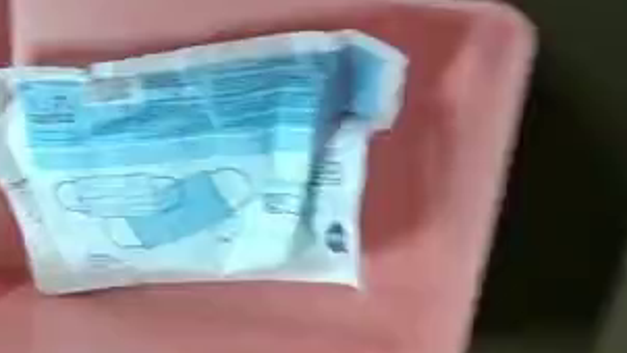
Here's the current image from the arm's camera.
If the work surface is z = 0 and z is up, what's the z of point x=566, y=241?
It's 0.0 in up.
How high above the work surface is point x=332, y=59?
It's 1.1 in up.
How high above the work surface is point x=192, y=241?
It's 1.0 in up.
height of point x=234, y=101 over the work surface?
Its height is 1.1 in.
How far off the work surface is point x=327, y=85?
Its height is 1.2 in.
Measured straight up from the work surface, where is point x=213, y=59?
Its height is 0.8 in.
